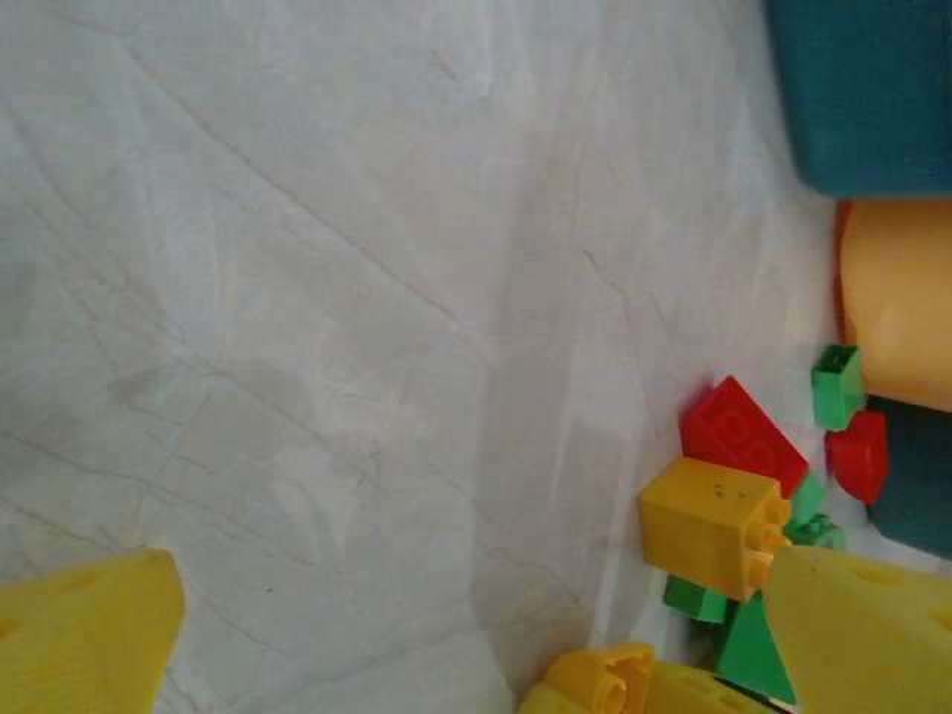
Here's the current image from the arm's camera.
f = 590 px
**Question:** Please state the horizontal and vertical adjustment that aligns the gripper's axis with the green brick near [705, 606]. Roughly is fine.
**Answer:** In the end effector's frame, pointing the fingers straight at the green brick near [705, 606] calls for a shift of 94 millimetres right and 116 millimetres down.

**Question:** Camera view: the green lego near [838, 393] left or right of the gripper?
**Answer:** From what I can see, right.

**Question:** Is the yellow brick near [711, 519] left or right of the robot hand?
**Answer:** I'm going with right.

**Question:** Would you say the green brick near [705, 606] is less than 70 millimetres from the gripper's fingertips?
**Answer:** no

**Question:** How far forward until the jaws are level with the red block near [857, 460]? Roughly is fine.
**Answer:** It's 213 millimetres.

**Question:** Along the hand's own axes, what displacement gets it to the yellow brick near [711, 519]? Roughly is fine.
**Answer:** Shift 81 millimetres right, 61 millimetres down and 83 millimetres forward.

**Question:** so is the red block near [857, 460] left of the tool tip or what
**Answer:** no

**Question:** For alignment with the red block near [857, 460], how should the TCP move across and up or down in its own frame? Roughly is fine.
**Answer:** Aligning the claw with the red block near [857, 460] in the gripper frame takes 231 millimetres right and 132 millimetres down.

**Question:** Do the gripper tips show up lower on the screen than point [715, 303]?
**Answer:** Yes.

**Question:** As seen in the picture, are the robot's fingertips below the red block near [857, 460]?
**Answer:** Yes.

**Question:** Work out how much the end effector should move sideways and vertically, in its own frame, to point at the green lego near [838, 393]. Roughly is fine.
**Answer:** To center the green lego near [838, 393] on the tool axis, the gripper moves 205 millimetres right and 85 millimetres down.

